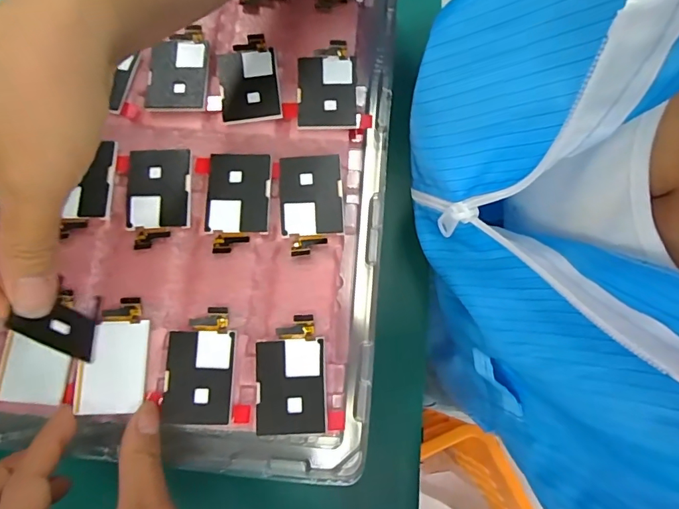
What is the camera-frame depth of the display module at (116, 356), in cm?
23.7
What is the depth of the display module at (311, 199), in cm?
25.8
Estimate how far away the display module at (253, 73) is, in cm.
27.8
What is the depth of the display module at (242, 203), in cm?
25.9
